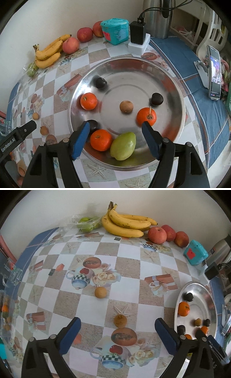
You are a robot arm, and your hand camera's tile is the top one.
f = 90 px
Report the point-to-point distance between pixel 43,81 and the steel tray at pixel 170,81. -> 0.417 m.
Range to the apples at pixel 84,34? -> 0.281 m.
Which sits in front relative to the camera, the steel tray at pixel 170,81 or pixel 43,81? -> The steel tray at pixel 170,81.
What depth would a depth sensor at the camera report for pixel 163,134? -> 0.145 m.
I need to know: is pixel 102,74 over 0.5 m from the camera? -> Nope.
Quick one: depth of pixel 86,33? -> 0.280 m.
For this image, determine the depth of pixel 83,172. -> 0.137 m.
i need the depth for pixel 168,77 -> 0.162 m.
